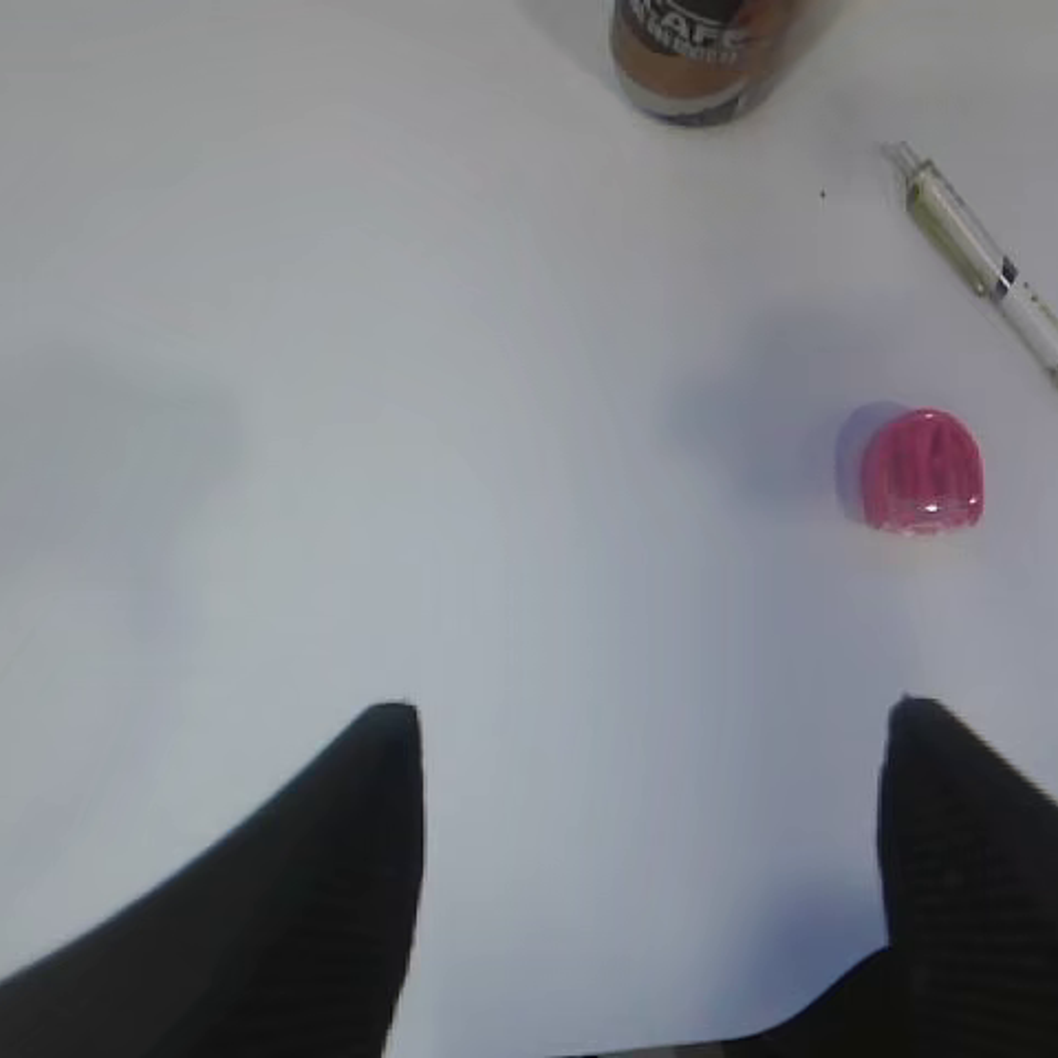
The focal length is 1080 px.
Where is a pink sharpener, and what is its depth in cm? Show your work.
Location: (924, 474)
Opposite edges: (922, 411), (922, 534)
Size in pixels = 534 - 411 = 123 px
True size ≈ 4.0 cm
Distance from the camera = focal length × true size / size in pixels = 1080 × 4.0 / 123 = 35.1 cm
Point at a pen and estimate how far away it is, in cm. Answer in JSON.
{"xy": [937, 210], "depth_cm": 37.4}
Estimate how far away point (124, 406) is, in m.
0.341
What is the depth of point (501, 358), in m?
0.357
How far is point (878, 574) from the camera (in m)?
0.363
